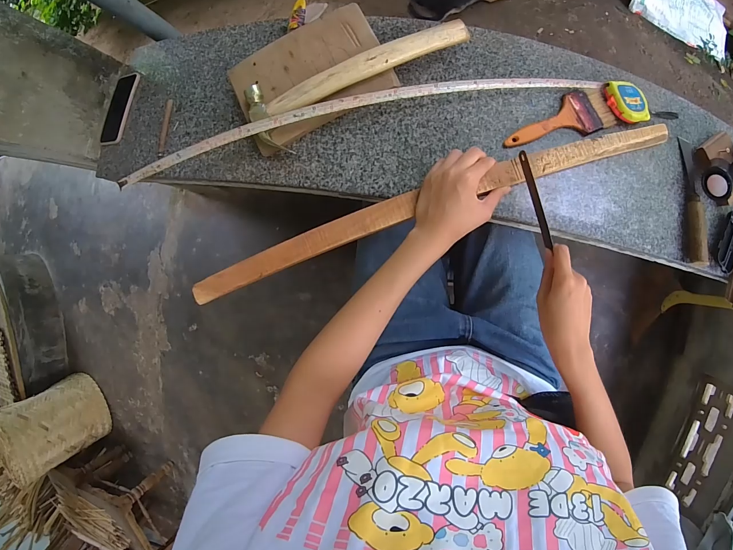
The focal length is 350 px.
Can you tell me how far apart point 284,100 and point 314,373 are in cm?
34.7

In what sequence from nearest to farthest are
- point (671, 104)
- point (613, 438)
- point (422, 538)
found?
1. point (422, 538)
2. point (613, 438)
3. point (671, 104)

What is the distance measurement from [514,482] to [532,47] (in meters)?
0.56

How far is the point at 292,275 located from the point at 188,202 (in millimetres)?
521

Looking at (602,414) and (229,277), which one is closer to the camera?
(602,414)

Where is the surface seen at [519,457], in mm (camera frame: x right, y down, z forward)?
(112, 139, 220)

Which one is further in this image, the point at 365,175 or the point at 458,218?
the point at 365,175

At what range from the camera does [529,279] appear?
0.49 metres

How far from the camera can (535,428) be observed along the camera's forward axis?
0.25m

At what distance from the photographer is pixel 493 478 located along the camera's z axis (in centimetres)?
20.8

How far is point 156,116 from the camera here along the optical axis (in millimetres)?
523

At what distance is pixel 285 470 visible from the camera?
0.830ft

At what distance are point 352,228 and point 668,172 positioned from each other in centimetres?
49.3

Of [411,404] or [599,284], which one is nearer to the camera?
[411,404]

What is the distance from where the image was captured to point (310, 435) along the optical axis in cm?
35.2

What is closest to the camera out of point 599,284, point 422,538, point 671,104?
point 422,538

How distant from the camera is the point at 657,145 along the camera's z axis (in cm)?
36.7

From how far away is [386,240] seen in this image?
543 millimetres

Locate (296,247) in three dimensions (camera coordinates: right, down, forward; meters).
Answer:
(-0.092, -0.036, 0.455)

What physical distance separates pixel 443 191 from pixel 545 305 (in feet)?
0.57

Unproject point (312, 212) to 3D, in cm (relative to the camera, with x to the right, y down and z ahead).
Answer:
(-16.7, -18.9, 105.9)

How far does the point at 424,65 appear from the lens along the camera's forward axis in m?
0.44

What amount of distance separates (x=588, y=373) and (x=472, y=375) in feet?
0.48
